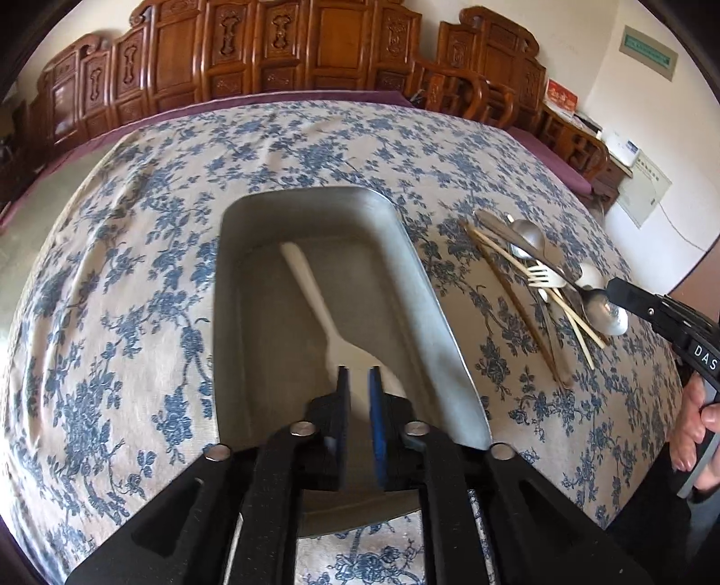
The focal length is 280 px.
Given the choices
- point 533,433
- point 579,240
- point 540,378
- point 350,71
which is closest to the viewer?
point 533,433

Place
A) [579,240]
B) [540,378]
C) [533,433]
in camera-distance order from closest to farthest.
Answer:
[533,433]
[540,378]
[579,240]

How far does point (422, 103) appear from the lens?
86.5cm

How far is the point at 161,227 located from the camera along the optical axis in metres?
0.222

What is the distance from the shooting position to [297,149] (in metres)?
0.330

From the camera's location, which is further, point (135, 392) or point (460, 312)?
point (460, 312)

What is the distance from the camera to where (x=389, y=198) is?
28.8 centimetres

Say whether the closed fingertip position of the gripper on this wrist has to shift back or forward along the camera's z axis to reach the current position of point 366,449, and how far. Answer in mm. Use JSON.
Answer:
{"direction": "forward", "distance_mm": 19}

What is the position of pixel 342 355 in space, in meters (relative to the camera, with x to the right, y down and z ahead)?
(-0.011, 0.032, 0.180)

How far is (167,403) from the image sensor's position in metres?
0.142

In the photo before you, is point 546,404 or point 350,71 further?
point 350,71

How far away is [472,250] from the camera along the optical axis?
0.859ft

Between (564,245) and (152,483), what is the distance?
0.513m

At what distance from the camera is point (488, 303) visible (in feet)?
0.744

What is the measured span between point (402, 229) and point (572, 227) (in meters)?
0.385

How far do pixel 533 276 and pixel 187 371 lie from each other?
314 mm

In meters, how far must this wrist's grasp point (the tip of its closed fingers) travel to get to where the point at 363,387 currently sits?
0.042

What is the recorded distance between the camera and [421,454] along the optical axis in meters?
0.070

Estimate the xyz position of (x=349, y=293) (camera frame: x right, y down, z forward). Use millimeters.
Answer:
(-8, -9, 207)

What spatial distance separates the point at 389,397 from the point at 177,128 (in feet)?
1.929

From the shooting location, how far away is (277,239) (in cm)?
21.6

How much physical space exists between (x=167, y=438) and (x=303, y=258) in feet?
0.547

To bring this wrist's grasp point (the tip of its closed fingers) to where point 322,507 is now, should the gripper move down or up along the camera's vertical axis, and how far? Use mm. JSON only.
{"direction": "down", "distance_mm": 80}

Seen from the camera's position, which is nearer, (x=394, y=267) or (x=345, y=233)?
(x=394, y=267)

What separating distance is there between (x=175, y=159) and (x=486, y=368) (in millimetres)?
460

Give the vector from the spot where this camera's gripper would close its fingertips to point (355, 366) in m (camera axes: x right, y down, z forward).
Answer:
(-0.003, 0.004, 0.047)

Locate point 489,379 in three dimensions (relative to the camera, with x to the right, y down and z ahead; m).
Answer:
(0.098, 0.055, 0.187)
